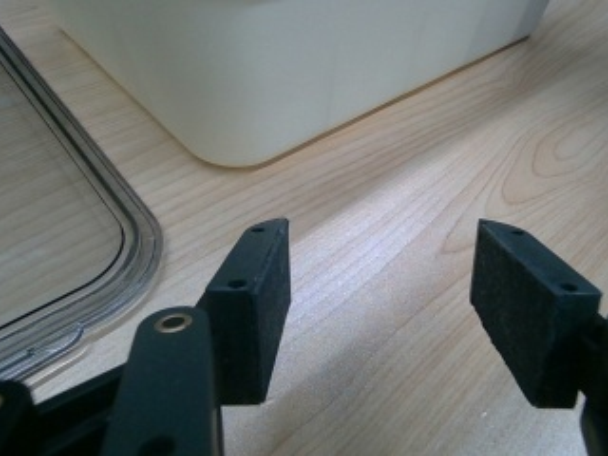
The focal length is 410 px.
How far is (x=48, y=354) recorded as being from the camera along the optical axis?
0.124 m

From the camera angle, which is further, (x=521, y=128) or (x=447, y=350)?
(x=521, y=128)

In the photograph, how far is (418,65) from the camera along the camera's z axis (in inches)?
8.26

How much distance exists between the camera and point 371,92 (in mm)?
197

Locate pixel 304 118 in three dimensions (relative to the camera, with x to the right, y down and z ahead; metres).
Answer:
(0.001, -0.047, 0.177)

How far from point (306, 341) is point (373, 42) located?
4.96 inches

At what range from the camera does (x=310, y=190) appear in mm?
175

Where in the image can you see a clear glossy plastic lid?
(25, 200)

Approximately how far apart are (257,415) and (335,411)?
2.2cm

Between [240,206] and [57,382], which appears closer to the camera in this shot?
[57,382]

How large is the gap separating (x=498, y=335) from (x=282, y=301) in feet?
0.158

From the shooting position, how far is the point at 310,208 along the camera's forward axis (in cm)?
16.9

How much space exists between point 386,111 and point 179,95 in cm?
10.9

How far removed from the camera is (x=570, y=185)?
186mm

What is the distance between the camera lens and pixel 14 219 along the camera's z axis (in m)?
0.157

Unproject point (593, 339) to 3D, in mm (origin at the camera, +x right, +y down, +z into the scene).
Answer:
(48, 19, 64)

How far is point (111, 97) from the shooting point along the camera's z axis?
0.211m
